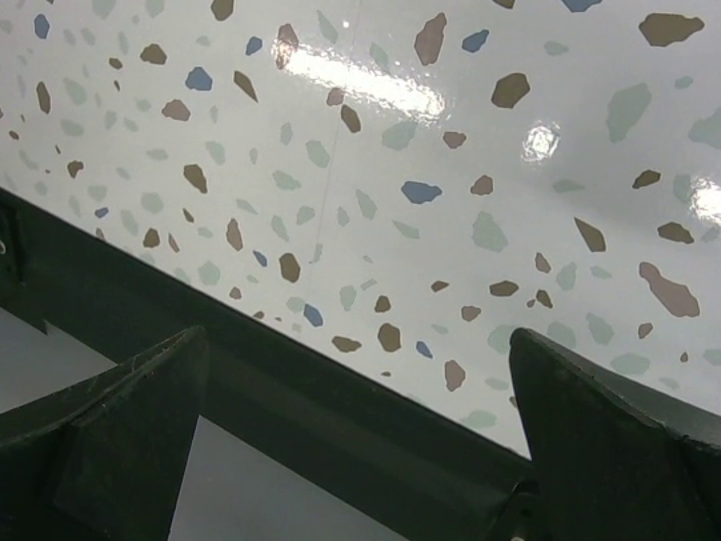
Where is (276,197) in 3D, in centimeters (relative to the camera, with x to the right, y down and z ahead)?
(-4.6, -4.0, 28.8)

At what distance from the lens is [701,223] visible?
0.200m

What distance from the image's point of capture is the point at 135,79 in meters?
0.298

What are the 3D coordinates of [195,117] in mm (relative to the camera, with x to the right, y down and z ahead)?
(-92, -84, 291)

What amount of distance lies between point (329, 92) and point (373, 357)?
0.148 meters

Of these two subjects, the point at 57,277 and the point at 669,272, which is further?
the point at 57,277

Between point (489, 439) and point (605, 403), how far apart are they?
0.710ft

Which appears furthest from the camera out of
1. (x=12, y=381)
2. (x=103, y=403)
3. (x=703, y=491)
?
(x=12, y=381)

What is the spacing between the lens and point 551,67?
20.2 cm

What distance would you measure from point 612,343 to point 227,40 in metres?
0.235

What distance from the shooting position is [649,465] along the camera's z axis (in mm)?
76

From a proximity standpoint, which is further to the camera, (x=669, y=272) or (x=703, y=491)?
(x=669, y=272)

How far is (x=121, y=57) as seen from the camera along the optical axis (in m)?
0.296

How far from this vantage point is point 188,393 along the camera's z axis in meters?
0.132

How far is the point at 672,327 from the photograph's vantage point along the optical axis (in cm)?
22.2

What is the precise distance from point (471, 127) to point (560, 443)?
0.496 ft

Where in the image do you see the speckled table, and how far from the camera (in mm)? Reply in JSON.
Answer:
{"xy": [457, 148], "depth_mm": 232}

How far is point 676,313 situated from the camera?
0.219 metres
